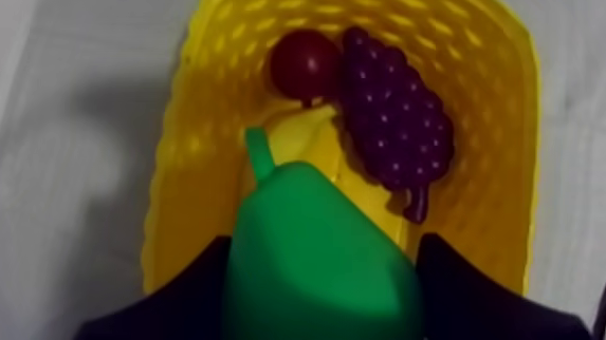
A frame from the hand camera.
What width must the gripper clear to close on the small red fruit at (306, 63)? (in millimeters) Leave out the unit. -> 47
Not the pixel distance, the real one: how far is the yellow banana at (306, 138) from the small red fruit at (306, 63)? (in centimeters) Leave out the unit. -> 5.2
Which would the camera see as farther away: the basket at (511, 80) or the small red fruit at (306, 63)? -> small red fruit
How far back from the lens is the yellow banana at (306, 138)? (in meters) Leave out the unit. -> 0.284
